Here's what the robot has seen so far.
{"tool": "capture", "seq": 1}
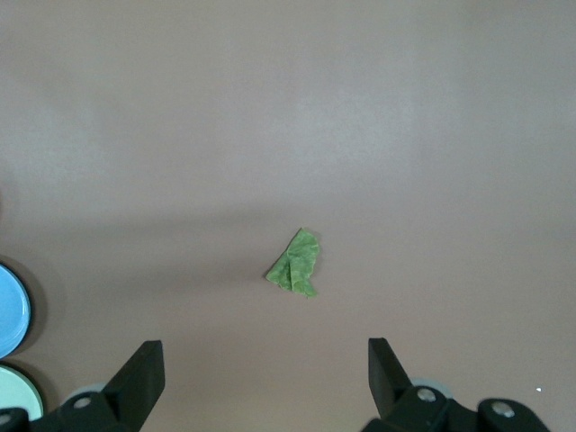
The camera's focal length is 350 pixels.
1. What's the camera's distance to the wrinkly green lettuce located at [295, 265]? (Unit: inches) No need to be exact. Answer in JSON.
{"estimate_in": 24}
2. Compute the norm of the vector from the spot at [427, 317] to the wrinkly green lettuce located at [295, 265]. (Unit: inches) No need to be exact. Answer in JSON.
{"estimate_in": 10}
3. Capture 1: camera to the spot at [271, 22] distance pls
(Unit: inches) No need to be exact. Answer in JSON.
{"estimate_in": 22}
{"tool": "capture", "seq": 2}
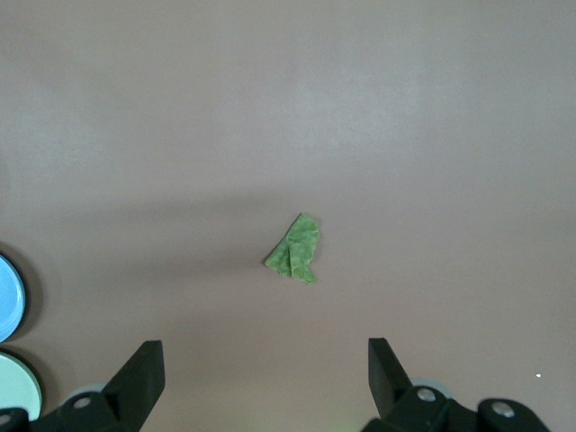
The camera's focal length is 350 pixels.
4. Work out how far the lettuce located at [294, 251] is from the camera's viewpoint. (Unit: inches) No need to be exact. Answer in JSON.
{"estimate_in": 23}
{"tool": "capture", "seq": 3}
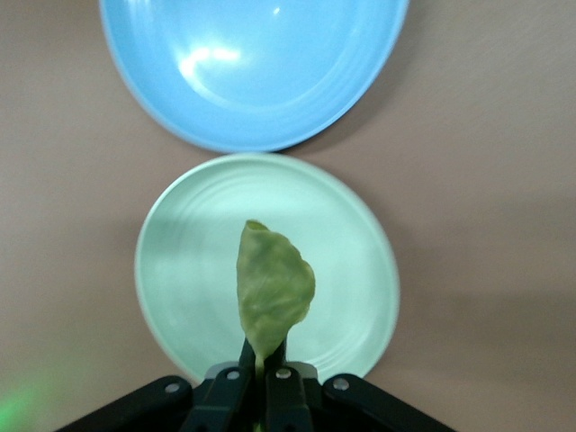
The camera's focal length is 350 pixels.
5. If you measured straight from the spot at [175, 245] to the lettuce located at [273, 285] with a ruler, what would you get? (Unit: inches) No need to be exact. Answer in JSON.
{"estimate_in": 6}
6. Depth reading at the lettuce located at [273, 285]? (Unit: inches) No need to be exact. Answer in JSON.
{"estimate_in": 5}
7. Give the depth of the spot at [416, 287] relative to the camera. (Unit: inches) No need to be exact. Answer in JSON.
{"estimate_in": 10}
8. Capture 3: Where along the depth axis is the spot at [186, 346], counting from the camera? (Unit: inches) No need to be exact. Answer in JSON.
{"estimate_in": 11}
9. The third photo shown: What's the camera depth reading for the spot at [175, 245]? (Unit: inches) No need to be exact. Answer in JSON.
{"estimate_in": 11}
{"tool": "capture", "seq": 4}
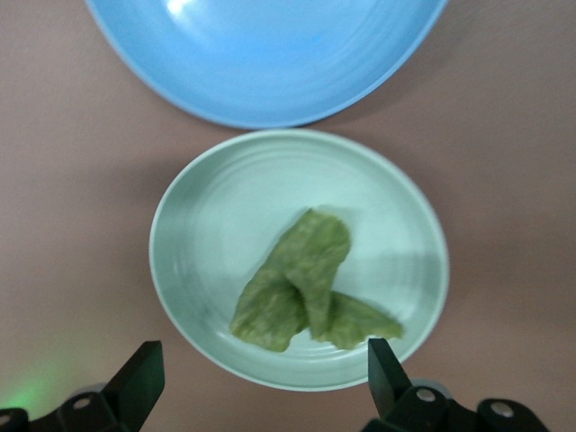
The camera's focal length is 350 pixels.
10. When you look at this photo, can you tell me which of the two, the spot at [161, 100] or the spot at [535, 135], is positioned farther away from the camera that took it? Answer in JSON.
{"estimate": "spot at [161, 100]"}
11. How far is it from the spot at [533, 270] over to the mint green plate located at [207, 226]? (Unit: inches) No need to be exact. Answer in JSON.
{"estimate_in": 9}
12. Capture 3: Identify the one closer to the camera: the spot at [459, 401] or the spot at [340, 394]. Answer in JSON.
{"estimate": "spot at [340, 394]"}
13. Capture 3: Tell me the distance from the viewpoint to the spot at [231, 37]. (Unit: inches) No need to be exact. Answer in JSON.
{"estimate_in": 10}
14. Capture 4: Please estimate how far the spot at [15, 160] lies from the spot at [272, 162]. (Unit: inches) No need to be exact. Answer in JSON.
{"estimate_in": 8}
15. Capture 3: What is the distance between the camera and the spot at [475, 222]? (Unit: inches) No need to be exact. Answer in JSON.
{"estimate_in": 9}
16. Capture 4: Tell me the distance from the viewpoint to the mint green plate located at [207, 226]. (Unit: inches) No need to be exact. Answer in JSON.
{"estimate_in": 10}
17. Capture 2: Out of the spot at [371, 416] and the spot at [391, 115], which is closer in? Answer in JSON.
{"estimate": "spot at [391, 115]"}
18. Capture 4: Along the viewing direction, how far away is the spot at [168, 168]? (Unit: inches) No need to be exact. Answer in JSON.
{"estimate_in": 10}
